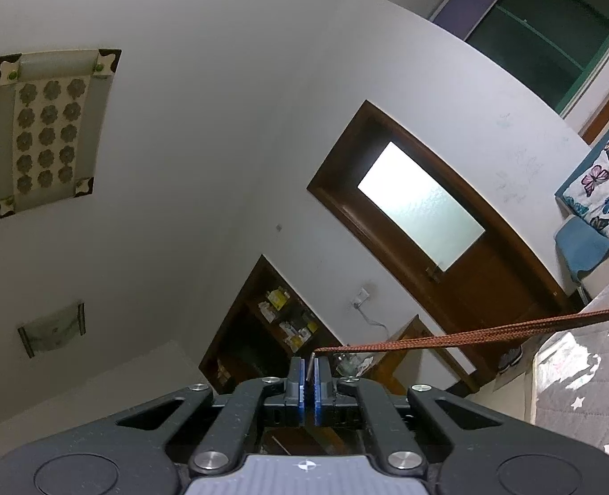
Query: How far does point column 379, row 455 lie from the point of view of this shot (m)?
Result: 0.06
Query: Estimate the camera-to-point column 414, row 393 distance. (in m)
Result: 0.09
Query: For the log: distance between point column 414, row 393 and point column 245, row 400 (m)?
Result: 0.05
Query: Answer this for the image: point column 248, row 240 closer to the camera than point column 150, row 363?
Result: yep
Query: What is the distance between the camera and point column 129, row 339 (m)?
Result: 3.24
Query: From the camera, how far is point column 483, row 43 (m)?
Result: 2.11
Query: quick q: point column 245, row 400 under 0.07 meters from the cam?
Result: nope
